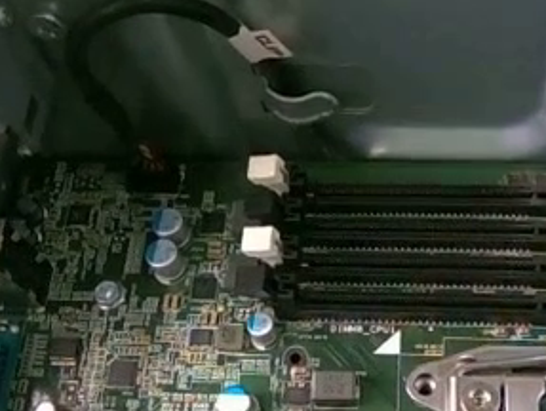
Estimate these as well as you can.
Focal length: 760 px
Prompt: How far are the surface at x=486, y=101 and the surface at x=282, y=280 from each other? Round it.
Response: 0.07 m

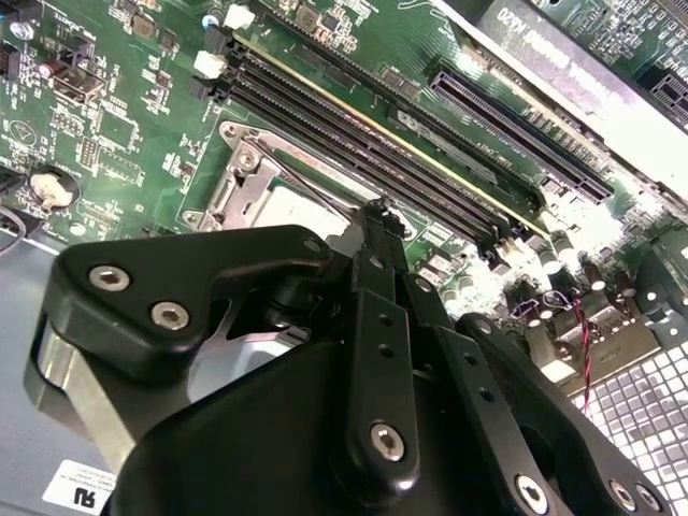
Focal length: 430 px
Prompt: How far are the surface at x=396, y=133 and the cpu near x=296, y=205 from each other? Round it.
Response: 0.07 m

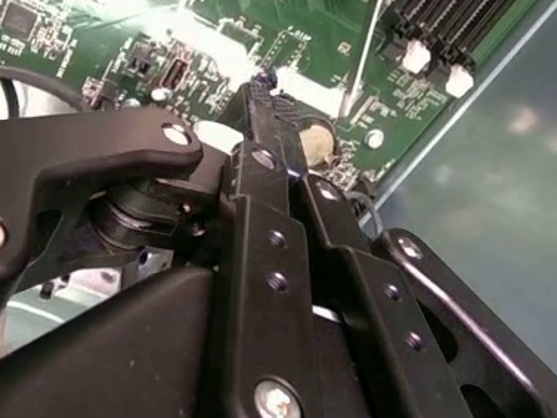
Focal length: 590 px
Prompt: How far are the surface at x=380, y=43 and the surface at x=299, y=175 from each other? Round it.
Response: 0.10 m

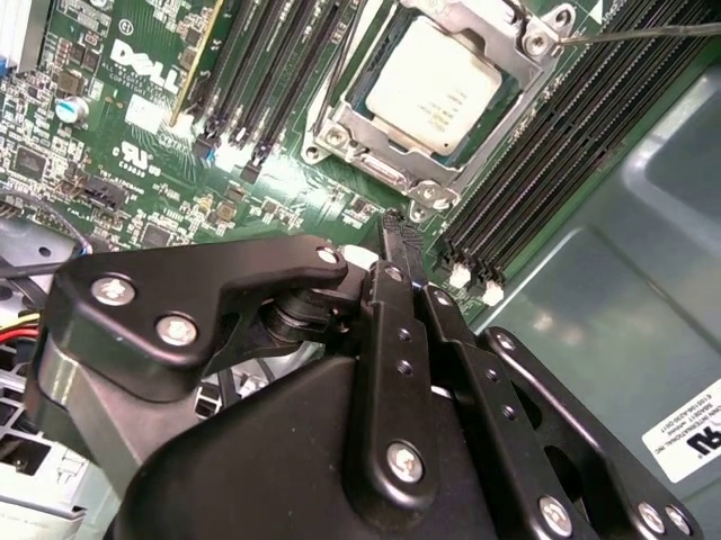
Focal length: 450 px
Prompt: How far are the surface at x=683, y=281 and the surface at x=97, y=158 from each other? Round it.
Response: 0.23 m

